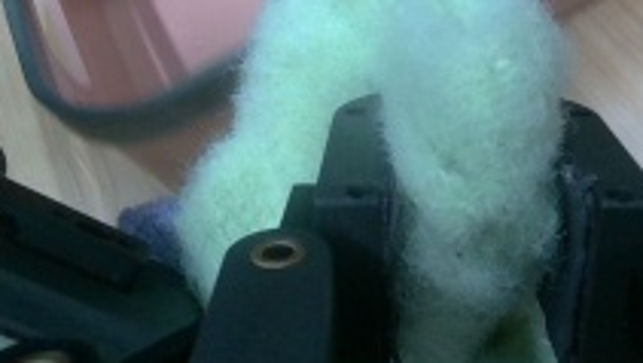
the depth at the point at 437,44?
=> 7.7 cm
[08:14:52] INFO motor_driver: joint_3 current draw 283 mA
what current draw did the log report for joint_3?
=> 283 mA
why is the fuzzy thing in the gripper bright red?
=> it's not red, it's pale green
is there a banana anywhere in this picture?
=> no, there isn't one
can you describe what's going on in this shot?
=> a fuzzy, pale green item is up close, with part of it between the black jaws of a gripper. behind it there's a blurry pinkish thing with a dark rim, on what looks like a light wood-grain surface. a bit of something purple also peeks out on the left.
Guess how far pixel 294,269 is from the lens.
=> 6.7 cm
